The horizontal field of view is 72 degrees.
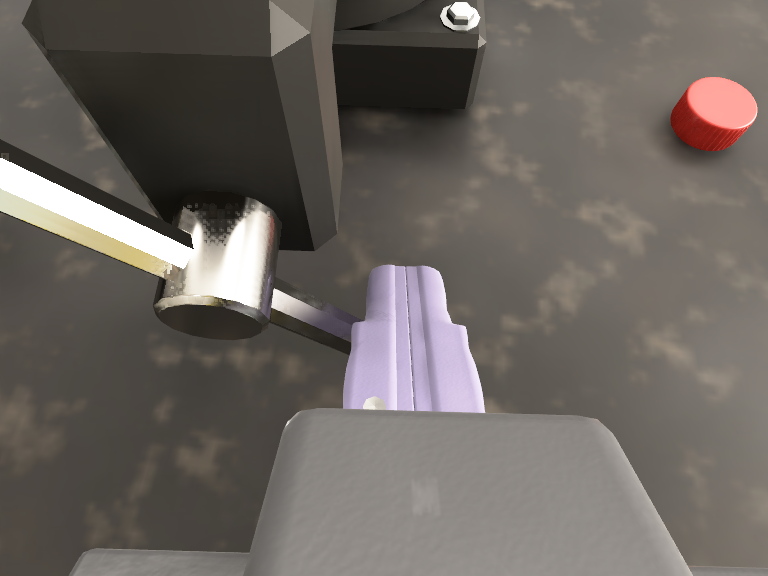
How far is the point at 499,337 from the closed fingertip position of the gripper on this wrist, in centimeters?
6.4

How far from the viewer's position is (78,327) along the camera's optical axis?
214 millimetres

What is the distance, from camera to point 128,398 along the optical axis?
0.202 m

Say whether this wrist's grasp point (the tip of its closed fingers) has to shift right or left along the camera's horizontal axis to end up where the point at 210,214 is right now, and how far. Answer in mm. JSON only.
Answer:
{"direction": "left", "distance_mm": 45}

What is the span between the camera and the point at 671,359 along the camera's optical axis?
21.1 cm

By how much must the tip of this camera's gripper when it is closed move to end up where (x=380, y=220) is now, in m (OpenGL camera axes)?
(-0.008, 0.031, -0.068)

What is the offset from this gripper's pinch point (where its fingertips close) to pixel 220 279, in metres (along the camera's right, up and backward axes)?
(-0.041, 0.002, 0.057)

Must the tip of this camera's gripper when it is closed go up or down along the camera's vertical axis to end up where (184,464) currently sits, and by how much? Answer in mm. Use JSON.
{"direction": "down", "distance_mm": 64}

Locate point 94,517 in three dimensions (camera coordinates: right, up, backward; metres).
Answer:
(-0.102, -0.080, -0.184)

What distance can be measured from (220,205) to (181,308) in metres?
0.025

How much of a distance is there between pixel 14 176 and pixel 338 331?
0.084m

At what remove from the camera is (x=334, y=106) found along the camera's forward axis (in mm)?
134

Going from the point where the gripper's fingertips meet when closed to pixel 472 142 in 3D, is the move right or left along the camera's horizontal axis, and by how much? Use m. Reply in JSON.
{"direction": "right", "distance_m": 0.037}

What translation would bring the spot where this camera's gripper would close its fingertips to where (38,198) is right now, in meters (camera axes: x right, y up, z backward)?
(-0.066, 0.016, 0.077)

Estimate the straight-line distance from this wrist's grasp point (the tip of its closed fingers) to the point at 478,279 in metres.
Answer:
0.066

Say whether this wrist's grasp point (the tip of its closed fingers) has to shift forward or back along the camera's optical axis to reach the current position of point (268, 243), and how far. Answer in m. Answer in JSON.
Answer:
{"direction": "back", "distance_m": 0.045}

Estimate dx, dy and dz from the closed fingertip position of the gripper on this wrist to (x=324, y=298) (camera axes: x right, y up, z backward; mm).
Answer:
(-31, -4, -52)

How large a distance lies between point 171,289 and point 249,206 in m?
0.026

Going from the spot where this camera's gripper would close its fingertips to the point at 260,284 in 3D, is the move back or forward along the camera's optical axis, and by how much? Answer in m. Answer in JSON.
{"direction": "back", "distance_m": 0.050}

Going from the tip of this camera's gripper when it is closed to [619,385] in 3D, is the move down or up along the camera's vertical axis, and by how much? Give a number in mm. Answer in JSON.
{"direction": "down", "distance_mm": 38}
